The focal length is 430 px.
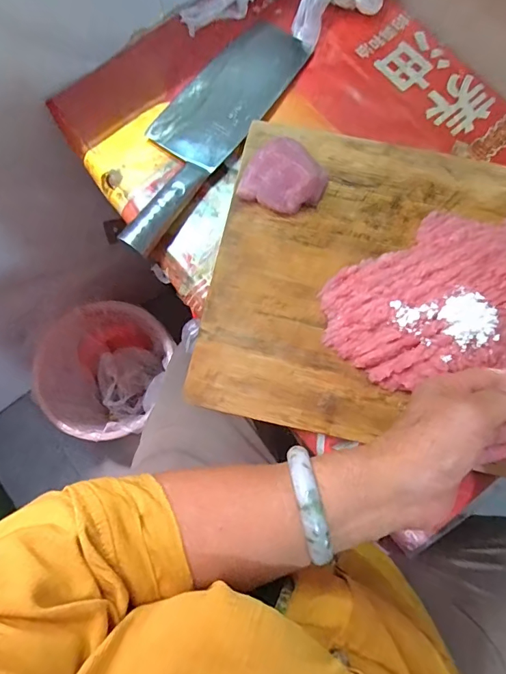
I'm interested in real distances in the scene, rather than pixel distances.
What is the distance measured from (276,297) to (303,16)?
1.072 feet

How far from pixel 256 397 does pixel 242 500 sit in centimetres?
14.7

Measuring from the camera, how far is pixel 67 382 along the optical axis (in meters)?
0.900

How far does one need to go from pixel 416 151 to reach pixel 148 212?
0.907 ft

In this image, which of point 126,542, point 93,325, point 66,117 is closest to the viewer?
point 126,542

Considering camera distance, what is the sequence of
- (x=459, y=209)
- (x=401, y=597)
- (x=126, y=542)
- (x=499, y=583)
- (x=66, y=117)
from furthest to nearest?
1. (x=499, y=583)
2. (x=66, y=117)
3. (x=459, y=209)
4. (x=401, y=597)
5. (x=126, y=542)

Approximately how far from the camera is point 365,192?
0.427m

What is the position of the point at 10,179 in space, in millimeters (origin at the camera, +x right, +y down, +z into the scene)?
(-337, -219, 600)

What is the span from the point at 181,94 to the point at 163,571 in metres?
0.457

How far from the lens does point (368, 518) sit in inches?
10.06

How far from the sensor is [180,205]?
43.5 cm

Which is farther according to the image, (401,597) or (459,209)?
(459,209)

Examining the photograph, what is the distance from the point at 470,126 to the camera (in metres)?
0.463

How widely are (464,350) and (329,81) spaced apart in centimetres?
32.9

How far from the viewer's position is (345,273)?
40.3 centimetres

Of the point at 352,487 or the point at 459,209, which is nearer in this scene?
the point at 352,487

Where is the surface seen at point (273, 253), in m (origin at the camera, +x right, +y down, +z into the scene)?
(0.020, -0.081, 0.418)

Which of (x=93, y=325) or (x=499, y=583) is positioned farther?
(x=93, y=325)

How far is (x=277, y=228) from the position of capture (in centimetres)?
42.1

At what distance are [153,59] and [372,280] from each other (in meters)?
0.355

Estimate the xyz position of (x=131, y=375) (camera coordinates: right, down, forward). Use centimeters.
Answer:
(-27.9, 8.9, 99.2)

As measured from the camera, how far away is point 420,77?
475mm

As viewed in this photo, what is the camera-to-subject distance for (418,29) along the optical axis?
1.584ft
